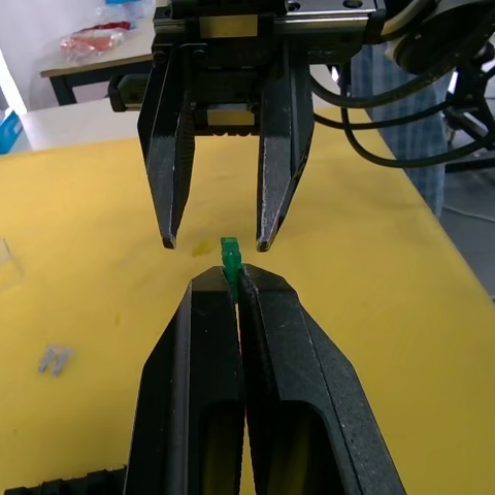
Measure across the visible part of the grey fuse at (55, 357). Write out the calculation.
True span: about 1.7 cm
Opposite edges: (50, 372), (61, 346)
Span in the image = sqrt((61 - 50)^2 + (372 - 346)^2) = 28 px
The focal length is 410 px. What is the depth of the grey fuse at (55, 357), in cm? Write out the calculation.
Distance = focal length * true span / span in the image = 410 * 1.7 / 28 = 24.9 cm
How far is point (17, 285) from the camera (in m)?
0.31
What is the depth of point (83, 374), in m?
0.23
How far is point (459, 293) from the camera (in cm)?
22.9
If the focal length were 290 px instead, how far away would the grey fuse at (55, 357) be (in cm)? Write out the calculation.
Distance = focal length * true span / span in the image = 290 * 1.7 / 28 = 17.6 cm
